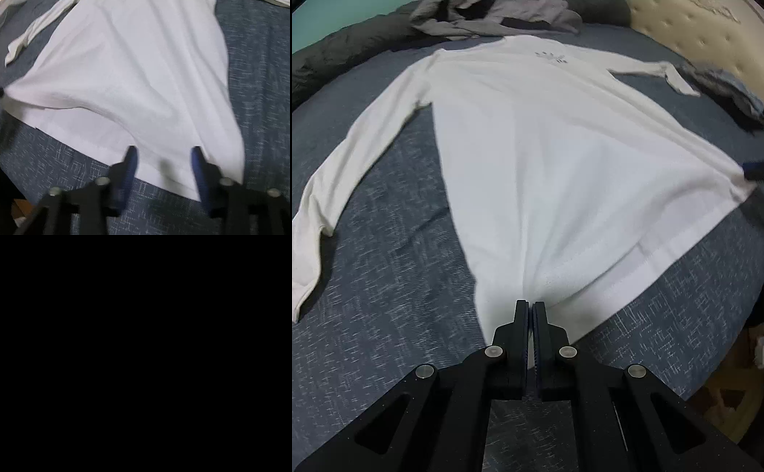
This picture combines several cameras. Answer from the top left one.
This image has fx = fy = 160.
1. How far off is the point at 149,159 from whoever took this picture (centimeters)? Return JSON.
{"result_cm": 17}
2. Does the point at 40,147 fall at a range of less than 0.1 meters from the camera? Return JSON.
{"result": false}
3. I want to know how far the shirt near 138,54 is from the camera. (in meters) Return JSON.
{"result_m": 0.23}
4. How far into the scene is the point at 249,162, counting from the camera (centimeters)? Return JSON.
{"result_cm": 14}
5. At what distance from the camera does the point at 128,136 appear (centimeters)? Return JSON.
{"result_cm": 19}
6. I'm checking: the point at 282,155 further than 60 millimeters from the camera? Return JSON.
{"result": true}
